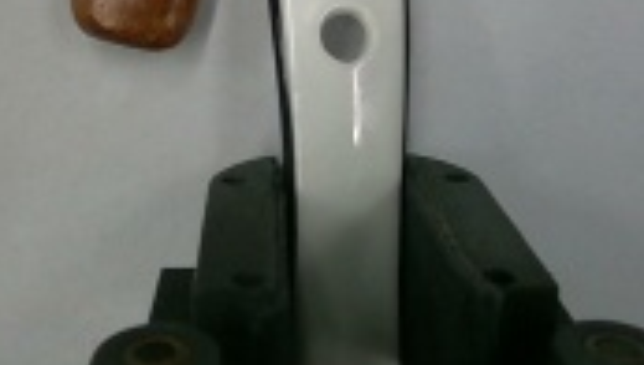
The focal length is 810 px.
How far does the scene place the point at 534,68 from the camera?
10.8cm

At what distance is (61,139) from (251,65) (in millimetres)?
28

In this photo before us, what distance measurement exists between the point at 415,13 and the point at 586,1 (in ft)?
0.073

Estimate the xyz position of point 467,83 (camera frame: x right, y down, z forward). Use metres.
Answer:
(0.019, -0.013, 0.108)

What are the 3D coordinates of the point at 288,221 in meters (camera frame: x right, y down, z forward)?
(-0.004, 0.004, 0.087)

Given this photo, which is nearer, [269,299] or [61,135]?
[269,299]

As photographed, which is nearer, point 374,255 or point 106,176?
point 374,255

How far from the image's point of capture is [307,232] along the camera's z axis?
8.3 cm

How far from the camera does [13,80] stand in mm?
106

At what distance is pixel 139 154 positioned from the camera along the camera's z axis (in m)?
0.107

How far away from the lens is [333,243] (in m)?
0.083

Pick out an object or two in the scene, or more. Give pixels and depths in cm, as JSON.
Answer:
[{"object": "white spoon", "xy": [340, 94], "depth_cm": 8.2}]

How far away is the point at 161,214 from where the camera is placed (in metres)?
0.109

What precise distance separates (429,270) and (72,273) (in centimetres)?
5.4

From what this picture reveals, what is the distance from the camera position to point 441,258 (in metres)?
0.077

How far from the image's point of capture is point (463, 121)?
0.357ft

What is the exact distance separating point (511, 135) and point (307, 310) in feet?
0.136

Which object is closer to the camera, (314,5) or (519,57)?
(314,5)
